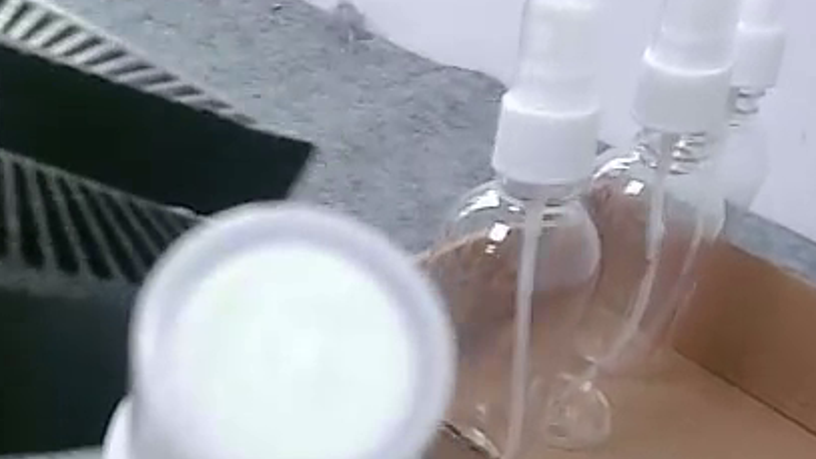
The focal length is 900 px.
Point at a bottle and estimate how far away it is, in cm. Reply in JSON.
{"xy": [512, 261], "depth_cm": 22.7}
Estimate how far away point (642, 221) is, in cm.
26.0
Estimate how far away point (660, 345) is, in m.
0.316
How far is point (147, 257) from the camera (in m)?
0.096
